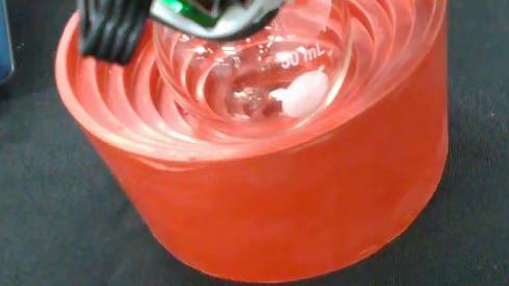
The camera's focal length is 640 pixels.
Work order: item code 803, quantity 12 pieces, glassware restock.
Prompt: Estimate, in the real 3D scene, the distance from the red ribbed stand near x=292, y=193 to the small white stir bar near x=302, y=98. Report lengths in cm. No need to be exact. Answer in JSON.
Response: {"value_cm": 3}

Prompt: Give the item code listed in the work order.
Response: 803

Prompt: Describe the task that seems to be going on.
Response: A gripper seems to be placing or picking up labware at a ringed holder.

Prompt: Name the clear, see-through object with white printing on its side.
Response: a glass flask or beaker

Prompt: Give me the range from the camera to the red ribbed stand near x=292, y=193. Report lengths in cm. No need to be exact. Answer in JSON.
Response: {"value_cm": 13}

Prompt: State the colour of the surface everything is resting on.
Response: black

